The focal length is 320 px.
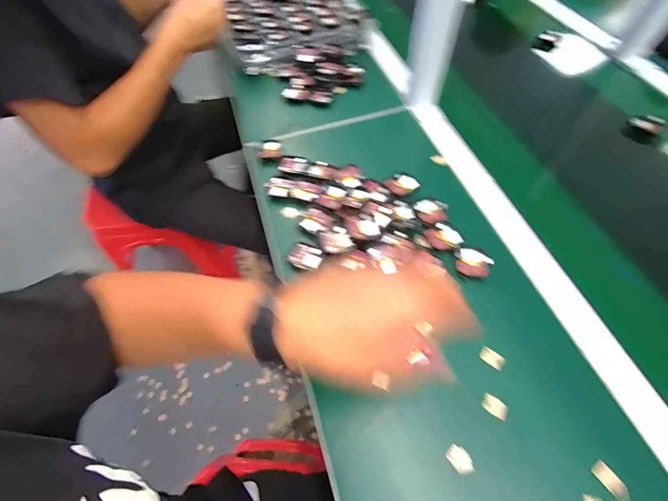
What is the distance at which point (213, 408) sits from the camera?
100.7 cm

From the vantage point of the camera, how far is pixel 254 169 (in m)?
0.523

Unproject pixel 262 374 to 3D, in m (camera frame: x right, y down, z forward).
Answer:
(-0.229, 0.399, 1.043)

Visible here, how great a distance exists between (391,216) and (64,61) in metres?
1.238

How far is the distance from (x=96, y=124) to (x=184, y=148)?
341 mm

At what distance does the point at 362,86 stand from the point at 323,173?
9.08 inches

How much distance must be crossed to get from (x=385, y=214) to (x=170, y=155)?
63.3cm

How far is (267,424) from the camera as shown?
0.990 m

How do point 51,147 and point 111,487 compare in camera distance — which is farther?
point 51,147

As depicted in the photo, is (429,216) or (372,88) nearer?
(429,216)

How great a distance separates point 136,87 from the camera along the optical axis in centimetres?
51.5

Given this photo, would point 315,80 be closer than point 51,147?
No

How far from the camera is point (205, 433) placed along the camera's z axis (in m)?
0.979

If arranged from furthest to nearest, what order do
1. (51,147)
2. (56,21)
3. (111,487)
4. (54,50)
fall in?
(54,50), (56,21), (51,147), (111,487)

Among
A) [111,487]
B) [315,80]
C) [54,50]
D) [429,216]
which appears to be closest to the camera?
[111,487]

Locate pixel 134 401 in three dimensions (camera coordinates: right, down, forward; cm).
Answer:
(-62.2, 46.9, 100.8)

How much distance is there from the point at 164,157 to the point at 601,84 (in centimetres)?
100.2

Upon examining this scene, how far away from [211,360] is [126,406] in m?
0.275

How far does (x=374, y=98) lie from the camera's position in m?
0.610

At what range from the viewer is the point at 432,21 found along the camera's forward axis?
0.477 meters

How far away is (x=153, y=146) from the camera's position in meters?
0.756

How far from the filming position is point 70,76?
3.656 feet

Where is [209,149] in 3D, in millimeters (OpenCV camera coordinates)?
(-348, -282, 903)
